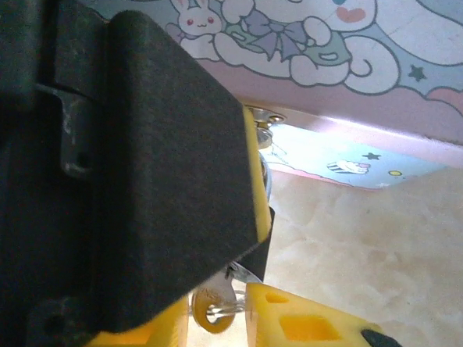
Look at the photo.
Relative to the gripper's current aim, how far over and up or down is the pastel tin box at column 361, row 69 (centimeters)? right 4.5 and up 6.3
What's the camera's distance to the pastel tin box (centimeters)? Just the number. 9.5
